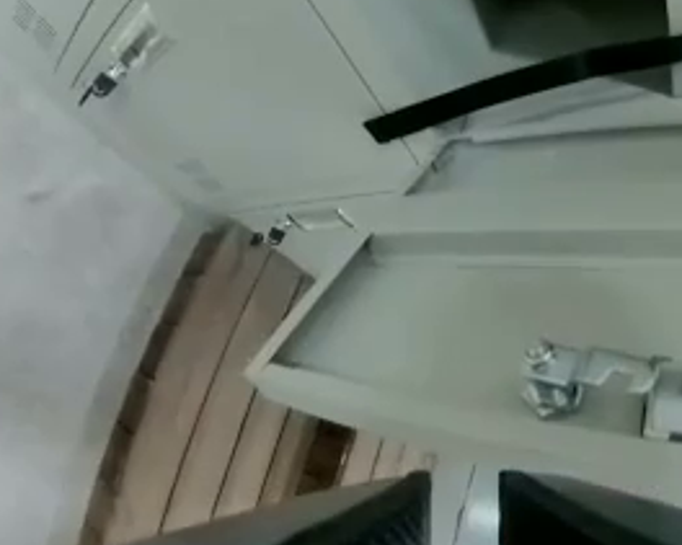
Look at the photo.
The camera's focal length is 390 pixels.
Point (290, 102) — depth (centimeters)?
35.8 cm.
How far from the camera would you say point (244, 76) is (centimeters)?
About 34.9 cm from the camera.
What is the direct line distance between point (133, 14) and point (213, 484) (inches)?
Roughly 26.0 in in a straight line.
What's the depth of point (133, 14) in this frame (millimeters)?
Maybe 325 mm.
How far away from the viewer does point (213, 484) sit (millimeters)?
Somewhere near 635 mm.
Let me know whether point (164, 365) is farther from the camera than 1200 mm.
No
